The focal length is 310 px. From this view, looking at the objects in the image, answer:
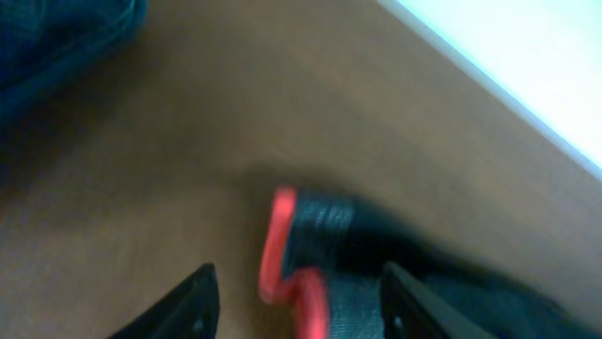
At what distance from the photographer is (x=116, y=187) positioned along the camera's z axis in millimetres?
159

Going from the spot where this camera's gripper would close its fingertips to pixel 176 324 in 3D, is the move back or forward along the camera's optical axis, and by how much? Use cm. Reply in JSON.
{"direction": "back", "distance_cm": 3.0}

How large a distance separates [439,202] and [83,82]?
258mm

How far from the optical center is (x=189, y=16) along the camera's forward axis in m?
0.214

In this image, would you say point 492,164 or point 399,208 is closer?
point 399,208

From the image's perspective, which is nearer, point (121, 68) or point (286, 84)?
point (121, 68)

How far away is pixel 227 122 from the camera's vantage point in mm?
197

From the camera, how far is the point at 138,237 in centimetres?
15.5

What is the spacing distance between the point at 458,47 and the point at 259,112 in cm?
24.8

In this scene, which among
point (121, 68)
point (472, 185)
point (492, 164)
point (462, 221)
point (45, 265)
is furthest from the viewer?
point (492, 164)

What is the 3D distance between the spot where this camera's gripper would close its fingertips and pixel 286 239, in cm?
8.9

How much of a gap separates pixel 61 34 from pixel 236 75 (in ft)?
0.317

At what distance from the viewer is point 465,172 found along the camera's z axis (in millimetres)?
270

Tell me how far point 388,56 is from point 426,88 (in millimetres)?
47

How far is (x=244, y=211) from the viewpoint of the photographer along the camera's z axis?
0.181 m

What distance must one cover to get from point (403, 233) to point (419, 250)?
0.018m

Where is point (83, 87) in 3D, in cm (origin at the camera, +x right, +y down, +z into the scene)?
(-12.3, -4.7, 17.0)

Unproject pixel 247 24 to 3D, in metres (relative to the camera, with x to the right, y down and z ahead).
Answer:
(-0.041, -0.111, 0.232)

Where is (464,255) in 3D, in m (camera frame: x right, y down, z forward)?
(0.126, 0.066, 0.237)

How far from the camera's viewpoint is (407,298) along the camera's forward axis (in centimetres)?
7.2

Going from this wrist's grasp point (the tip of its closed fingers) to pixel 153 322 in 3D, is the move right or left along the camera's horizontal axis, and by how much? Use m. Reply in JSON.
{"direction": "left", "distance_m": 0.029}

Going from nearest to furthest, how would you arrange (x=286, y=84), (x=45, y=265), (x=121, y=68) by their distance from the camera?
(x=45, y=265)
(x=121, y=68)
(x=286, y=84)

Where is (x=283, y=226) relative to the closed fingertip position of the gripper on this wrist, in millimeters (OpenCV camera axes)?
(-10, 0, 89)

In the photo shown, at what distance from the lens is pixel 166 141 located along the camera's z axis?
0.178 metres

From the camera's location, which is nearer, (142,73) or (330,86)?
(142,73)

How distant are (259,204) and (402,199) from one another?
0.111 metres

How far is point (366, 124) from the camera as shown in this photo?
0.243m
